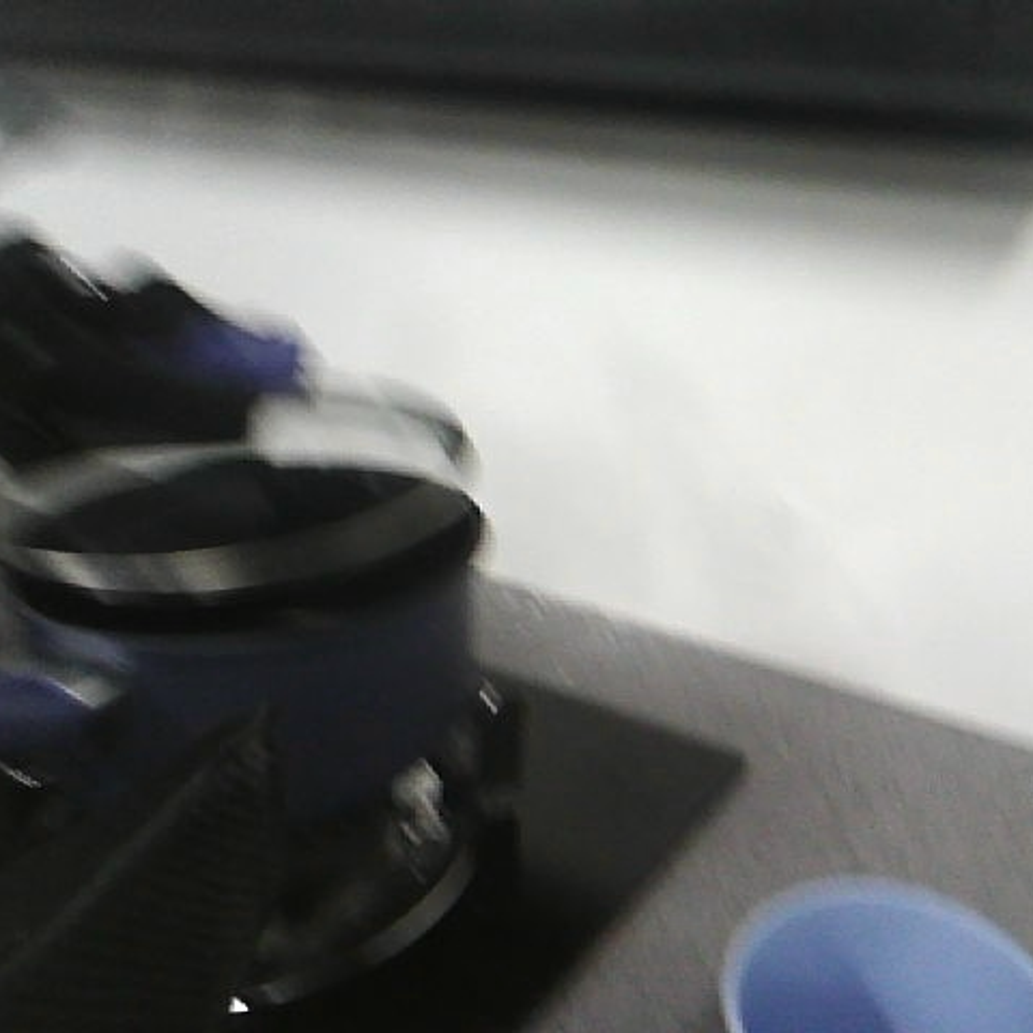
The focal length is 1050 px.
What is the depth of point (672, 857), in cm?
45.7
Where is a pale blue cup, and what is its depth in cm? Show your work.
Position in the image: (894, 969)
Edge pixels: (726, 955), (1029, 955)
Apparent span = 1029 − 726 = 303 px
True span ≈ 8.2 cm
Depth = focal length × true span ÷ apparent span = 1050 × 8.2 ÷ 303 = 28.4 cm
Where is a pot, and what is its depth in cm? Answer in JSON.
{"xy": [261, 625], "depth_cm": 33.2}
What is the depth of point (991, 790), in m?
0.510
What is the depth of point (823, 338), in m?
0.551
